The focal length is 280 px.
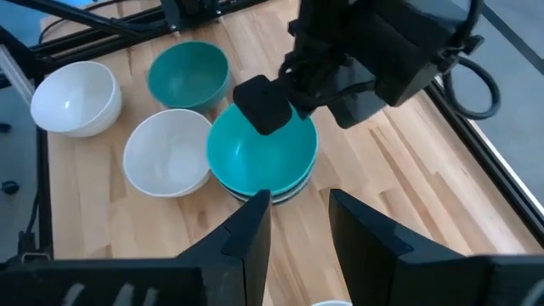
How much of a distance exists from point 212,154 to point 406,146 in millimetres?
345

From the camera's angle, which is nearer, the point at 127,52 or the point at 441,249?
the point at 441,249

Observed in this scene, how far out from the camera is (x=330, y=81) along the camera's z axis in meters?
0.276

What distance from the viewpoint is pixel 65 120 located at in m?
0.530

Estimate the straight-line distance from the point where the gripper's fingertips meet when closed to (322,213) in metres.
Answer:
0.368

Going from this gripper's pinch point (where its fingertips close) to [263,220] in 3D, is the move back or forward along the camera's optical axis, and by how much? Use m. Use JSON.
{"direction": "back", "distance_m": 0.029}

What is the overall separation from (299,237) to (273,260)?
55mm

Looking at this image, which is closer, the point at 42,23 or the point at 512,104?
the point at 42,23

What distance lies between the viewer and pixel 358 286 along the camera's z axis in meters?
0.079

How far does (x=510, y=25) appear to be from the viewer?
171.3 centimetres

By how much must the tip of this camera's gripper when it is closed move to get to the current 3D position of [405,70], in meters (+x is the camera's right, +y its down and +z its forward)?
(0.078, -0.076, 0.081)

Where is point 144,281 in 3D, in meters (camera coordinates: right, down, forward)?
(-0.017, 0.017, 0.036)

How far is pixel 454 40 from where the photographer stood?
0.172 meters

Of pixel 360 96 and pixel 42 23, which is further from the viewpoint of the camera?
pixel 42 23

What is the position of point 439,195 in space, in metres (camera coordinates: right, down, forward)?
(0.271, 0.070, 0.461)

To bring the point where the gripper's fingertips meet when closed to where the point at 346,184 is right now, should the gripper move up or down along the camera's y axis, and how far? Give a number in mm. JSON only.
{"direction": "down", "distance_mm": 33}

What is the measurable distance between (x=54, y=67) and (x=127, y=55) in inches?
6.31

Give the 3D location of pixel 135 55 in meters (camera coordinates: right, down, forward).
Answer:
(-0.321, -0.224, 0.627)

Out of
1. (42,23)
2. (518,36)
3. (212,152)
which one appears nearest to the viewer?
(212,152)

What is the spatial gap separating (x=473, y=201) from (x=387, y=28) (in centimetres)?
39.8

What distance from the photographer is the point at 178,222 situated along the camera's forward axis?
1.544ft

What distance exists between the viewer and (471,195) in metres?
0.458

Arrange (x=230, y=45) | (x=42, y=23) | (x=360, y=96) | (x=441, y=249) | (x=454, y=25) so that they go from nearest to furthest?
1. (x=441, y=249)
2. (x=454, y=25)
3. (x=360, y=96)
4. (x=230, y=45)
5. (x=42, y=23)

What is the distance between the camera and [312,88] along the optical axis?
287 mm

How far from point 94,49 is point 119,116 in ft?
0.641

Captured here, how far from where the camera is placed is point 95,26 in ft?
1.862

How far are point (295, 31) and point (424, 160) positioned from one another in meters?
0.357
